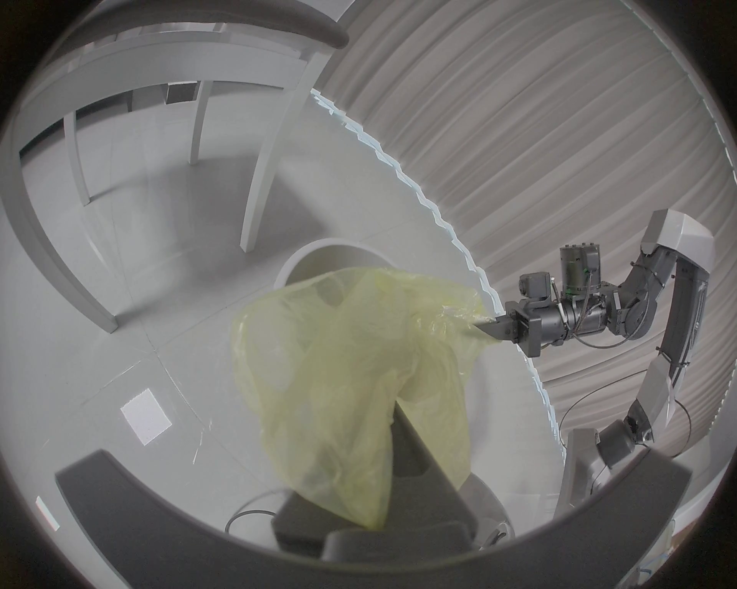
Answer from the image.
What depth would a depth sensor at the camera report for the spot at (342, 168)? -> 84.8 centimetres
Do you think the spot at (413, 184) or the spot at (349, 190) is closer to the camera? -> The spot at (349, 190)
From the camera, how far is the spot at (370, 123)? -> 118.0 centimetres
